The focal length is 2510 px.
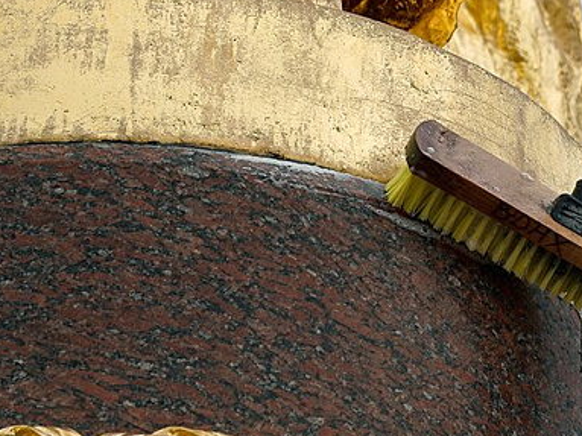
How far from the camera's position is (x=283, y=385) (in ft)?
9.97

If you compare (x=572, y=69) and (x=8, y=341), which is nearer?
(x=8, y=341)

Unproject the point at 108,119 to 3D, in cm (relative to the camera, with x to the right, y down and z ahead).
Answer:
(-23, -12, 322)

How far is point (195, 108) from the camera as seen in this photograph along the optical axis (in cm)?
323

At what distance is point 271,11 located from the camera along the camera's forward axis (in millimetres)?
3309

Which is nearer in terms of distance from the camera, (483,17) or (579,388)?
(579,388)

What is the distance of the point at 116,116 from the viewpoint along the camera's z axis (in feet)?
10.6

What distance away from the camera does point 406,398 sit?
3.10m

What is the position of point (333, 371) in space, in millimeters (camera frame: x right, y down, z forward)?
(52, 187, 3073)

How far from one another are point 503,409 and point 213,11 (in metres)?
0.64

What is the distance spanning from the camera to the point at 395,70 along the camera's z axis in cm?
336

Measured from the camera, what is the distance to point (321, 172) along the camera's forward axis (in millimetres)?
3241

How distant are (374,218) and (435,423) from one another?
29 cm

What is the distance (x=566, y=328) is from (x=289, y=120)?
47 cm

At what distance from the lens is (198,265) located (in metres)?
3.10

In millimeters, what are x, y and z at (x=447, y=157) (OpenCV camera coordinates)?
(199, -78, 3198)

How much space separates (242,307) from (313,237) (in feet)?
0.49

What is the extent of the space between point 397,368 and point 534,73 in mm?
1590

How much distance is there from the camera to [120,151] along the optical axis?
3188 millimetres

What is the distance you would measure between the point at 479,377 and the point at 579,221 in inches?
10.3
